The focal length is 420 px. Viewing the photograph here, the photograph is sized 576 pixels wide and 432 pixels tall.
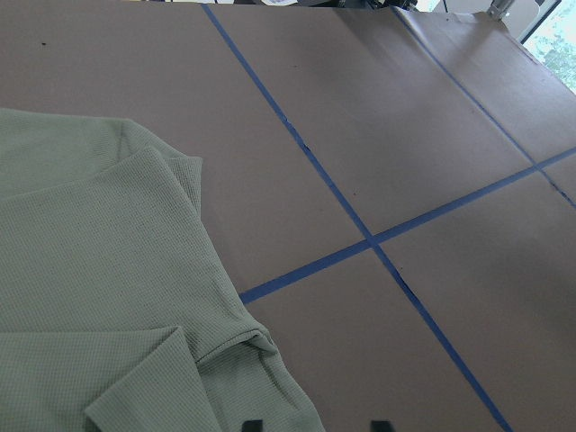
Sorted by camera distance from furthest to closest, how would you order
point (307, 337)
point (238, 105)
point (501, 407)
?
point (238, 105), point (501, 407), point (307, 337)

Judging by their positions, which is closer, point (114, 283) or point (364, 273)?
point (114, 283)

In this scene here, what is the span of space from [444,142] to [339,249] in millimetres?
292

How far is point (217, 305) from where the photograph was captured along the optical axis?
0.309m

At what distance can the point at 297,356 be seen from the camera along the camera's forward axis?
32.5 cm

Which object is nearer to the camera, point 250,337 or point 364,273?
point 250,337

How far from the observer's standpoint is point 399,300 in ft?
1.300

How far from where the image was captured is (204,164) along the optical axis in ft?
1.319

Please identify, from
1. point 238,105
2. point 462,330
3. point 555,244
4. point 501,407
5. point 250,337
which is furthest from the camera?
point 555,244

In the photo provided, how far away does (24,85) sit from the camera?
0.372 metres

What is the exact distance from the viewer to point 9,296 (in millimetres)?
270

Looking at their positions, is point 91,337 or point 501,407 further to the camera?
point 501,407

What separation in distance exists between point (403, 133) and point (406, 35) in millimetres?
298

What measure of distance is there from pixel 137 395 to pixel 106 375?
2.3 centimetres

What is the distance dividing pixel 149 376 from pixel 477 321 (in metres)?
0.316

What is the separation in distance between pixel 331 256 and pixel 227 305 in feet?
0.412

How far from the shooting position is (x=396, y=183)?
0.499m

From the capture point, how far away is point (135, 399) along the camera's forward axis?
262 mm

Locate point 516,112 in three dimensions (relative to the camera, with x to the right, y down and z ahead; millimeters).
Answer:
(412, -193, 756)

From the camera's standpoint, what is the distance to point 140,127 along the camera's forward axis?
1.246 feet

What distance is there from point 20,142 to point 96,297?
0.151m

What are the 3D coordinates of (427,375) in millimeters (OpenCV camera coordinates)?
(120, 135, 360)

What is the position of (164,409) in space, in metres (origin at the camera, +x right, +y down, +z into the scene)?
(-0.079, 0.121, 0.265)
